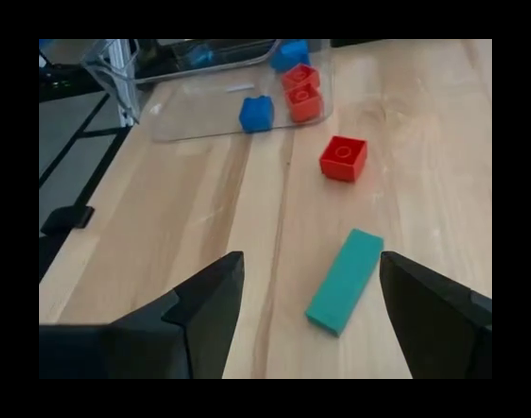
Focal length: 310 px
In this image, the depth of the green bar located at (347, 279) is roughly 20.4 centimetres.
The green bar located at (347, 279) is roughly 2.5 centimetres across.
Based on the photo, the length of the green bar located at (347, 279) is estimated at 7.3 centimetres.
